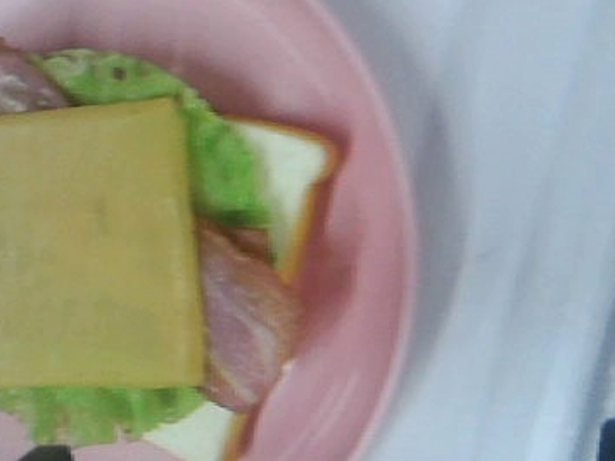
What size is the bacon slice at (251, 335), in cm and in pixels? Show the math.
True size ≈ 4.2 cm
Edge pixels: (249, 255), (253, 407)
Size in the image = sqrt((253 - 249)^2 + (407 - 255)^2) = 152 px
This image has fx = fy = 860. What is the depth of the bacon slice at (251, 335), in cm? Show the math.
Depth = focal length * true size / size in the image = 860 * 4.2 / 152 = 23.8 cm
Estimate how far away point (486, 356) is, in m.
0.266
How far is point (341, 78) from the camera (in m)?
0.240
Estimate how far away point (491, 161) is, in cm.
25.6
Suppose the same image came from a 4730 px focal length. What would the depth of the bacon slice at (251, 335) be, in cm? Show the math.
Depth = focal length * true size / size in the image = 4730 * 4.2 / 152 = 130.7 cm
